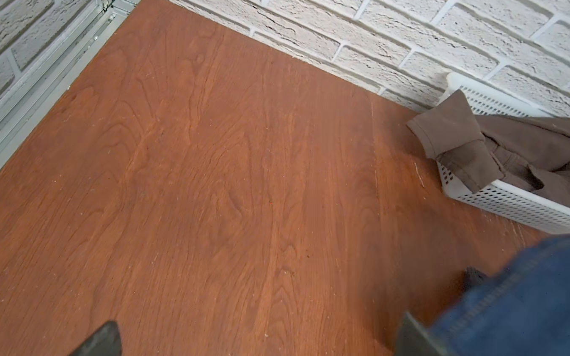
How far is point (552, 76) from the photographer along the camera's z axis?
601 millimetres

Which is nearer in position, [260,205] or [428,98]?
[260,205]

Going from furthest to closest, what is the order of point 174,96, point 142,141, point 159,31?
point 159,31, point 174,96, point 142,141

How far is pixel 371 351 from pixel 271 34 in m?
0.55

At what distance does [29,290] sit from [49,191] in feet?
0.33

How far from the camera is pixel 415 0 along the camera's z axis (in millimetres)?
520

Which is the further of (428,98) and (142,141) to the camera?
(428,98)

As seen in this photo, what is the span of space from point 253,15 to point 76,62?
1.094 feet

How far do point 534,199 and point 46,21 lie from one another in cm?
84.3

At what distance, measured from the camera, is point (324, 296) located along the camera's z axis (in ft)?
1.26

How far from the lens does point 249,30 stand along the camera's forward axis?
59.0 centimetres

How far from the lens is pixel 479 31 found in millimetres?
549

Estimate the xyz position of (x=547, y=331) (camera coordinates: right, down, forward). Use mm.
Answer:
(212, 116, 254)

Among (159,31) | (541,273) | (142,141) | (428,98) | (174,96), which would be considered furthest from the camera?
(428,98)

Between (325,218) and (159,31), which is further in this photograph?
(159,31)

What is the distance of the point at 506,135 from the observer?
2.110 ft

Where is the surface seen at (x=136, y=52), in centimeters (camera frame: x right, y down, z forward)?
(-24.6, -19.4, 44.5)

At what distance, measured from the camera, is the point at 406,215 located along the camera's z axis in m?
0.51

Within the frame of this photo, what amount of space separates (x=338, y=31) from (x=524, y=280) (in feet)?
1.58

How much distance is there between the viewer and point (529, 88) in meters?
0.62

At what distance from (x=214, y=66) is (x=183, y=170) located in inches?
8.32

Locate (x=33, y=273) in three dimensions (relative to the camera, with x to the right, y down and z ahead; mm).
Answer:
(-256, 91, 271)

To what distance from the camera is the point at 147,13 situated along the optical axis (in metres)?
0.50
